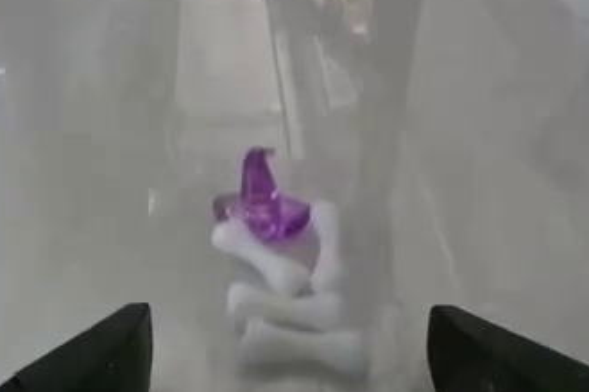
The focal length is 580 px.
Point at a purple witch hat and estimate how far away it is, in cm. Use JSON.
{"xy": [273, 213], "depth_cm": 13.6}
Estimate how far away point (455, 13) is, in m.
0.203
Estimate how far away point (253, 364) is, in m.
0.115
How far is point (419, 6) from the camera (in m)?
0.207
